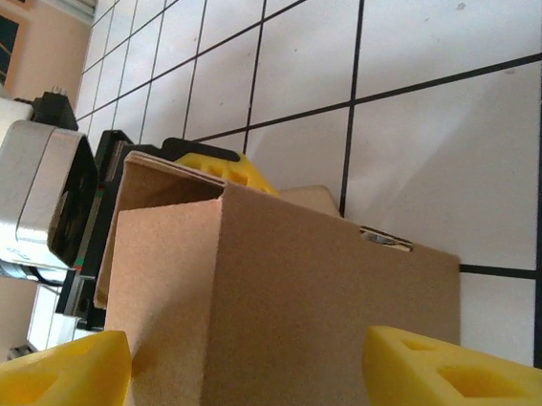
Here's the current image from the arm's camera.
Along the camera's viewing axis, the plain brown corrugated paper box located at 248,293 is 0.090 m out.
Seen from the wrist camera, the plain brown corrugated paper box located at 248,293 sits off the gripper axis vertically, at 0.014 m up.
